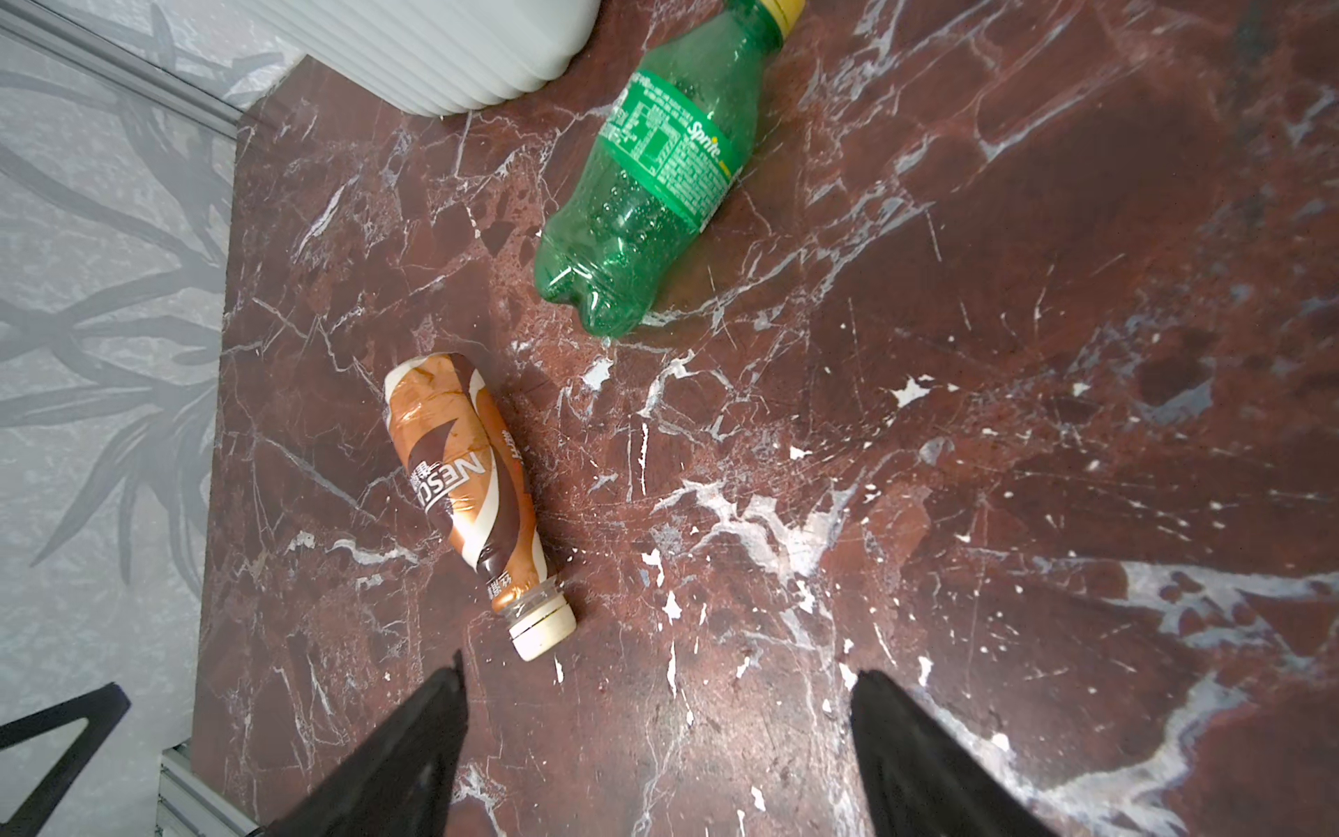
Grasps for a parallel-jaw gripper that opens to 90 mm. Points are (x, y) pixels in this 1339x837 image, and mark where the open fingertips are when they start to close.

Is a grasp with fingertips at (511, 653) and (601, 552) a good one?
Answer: No

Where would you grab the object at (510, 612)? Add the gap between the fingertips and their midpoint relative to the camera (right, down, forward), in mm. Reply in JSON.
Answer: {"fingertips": [[447, 551], [541, 459]], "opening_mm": 88, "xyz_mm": [-89, 45, 262]}

